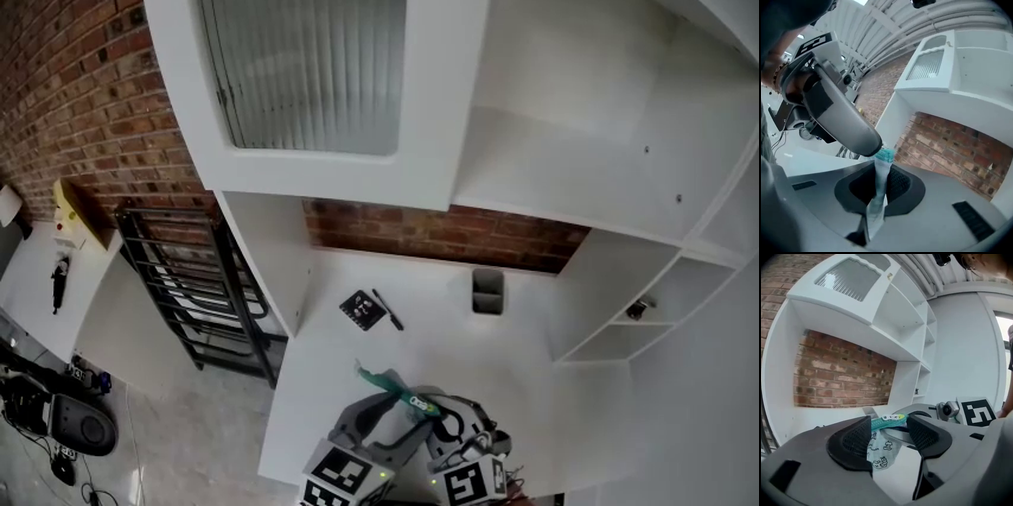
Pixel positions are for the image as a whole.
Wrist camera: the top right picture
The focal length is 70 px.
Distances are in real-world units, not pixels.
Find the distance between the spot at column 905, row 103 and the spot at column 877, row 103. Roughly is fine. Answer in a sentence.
That's roughly 75 cm.
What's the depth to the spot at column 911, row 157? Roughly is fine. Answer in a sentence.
The depth is 53 cm.
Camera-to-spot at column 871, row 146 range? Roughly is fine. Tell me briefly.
Maybe 7 cm.
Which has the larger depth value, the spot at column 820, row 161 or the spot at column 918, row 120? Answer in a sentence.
The spot at column 918, row 120, it's more distant.
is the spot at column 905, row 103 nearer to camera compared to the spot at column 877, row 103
yep
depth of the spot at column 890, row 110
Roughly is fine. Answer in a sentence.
The camera is 44 cm from the spot at column 890, row 110.
